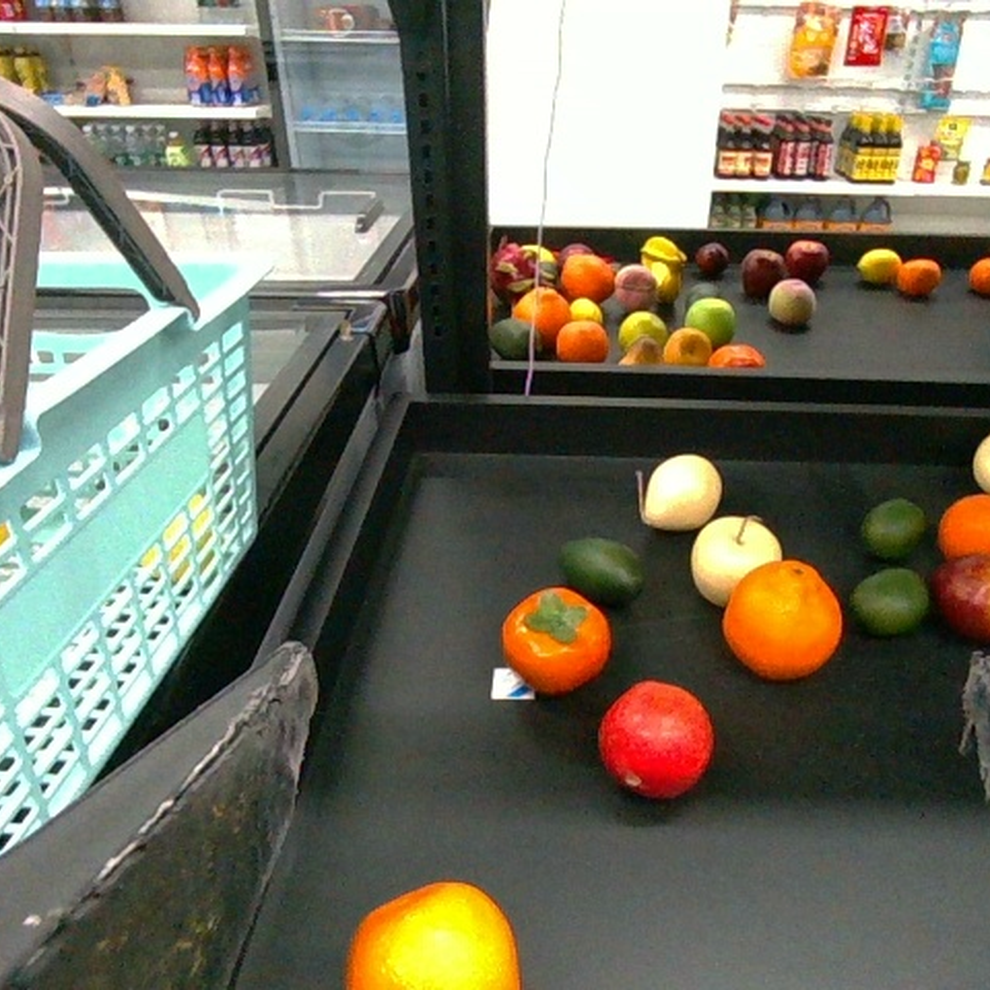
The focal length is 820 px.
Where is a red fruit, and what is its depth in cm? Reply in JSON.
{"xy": [654, 735], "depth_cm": 56.8}
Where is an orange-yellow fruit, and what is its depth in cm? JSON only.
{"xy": [434, 939], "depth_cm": 43.1}
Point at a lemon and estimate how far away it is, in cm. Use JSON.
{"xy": [877, 267], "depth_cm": 168.1}
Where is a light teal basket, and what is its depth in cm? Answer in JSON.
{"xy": [52, 537], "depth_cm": 33.0}
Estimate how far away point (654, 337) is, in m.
1.27
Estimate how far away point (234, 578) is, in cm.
54.8
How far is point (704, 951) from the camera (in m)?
0.51
